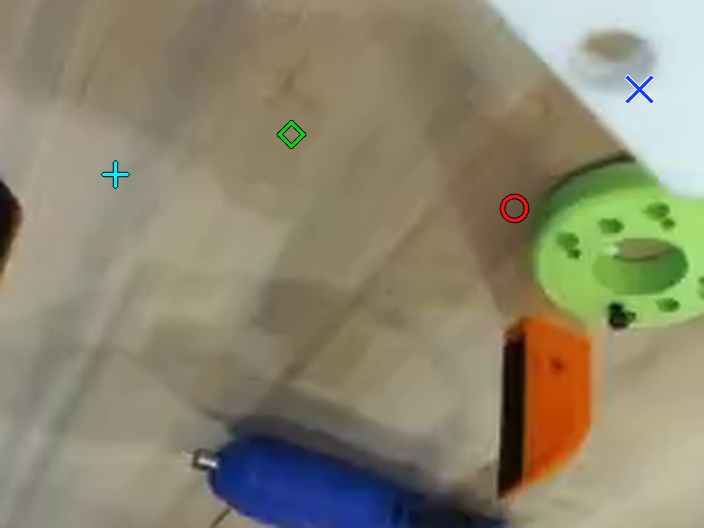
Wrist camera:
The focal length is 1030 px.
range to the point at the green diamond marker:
16.0 inches
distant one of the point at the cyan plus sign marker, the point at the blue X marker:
The point at the cyan plus sign marker
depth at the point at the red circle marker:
16.6 inches
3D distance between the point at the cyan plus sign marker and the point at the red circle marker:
6.4 inches
